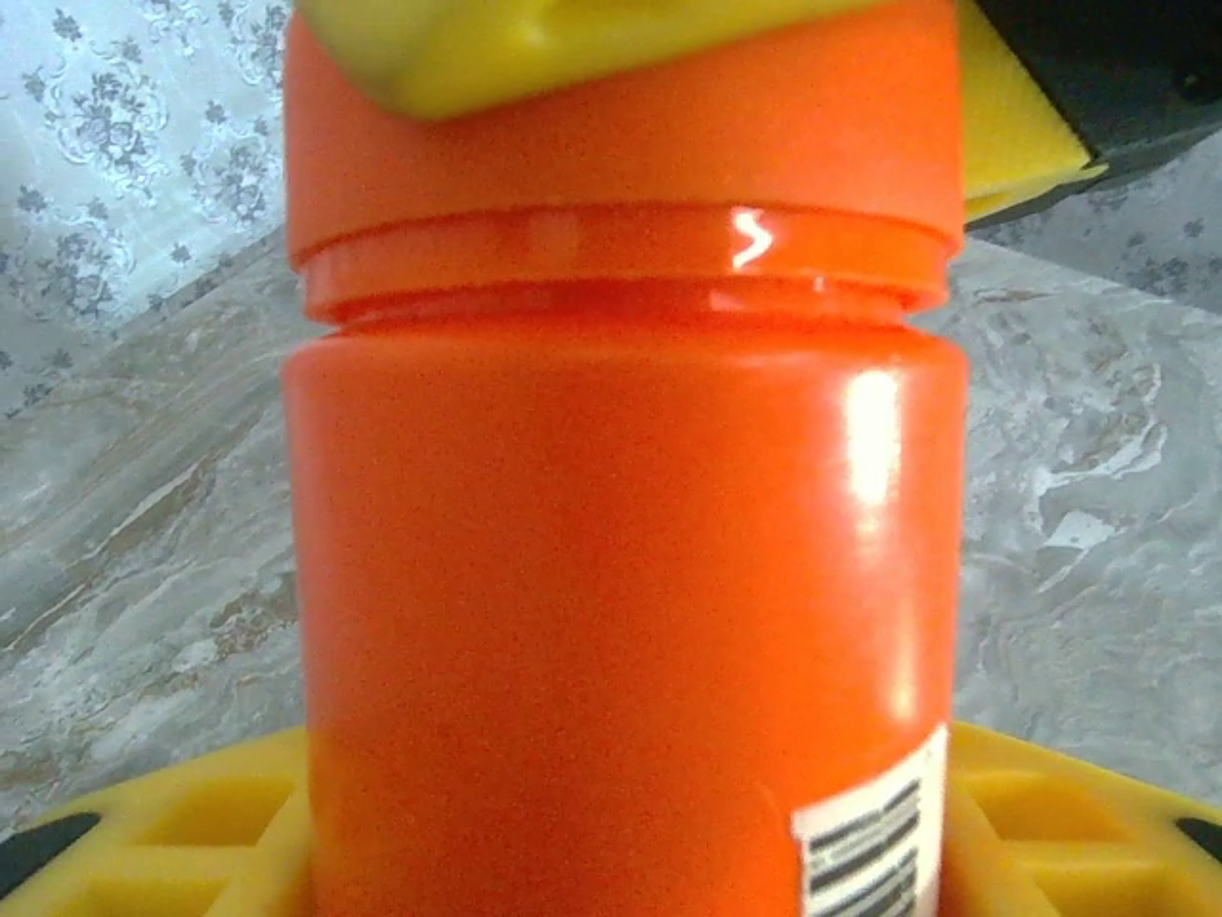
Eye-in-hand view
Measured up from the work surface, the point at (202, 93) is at 0.09m.
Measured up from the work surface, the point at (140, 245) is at 0.03m.
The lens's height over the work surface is 0.29m.
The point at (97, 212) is 0.06m above the work surface.
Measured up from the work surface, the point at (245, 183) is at 0.03m.
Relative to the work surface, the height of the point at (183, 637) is 0.00m.
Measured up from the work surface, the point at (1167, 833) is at 0.23m.
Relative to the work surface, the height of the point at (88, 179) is 0.08m.
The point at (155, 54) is 0.12m above the work surface.
